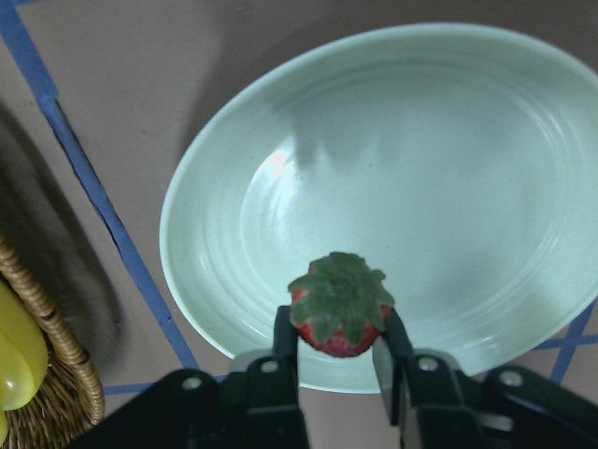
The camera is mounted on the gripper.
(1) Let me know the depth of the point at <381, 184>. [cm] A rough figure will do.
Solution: 18
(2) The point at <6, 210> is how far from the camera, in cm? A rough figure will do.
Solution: 19
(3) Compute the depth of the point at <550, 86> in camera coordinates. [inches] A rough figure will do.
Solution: 6
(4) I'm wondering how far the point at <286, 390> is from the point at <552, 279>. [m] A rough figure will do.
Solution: 0.17
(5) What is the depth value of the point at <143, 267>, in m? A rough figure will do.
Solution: 0.22
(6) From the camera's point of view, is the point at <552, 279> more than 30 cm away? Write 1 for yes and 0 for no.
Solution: 0
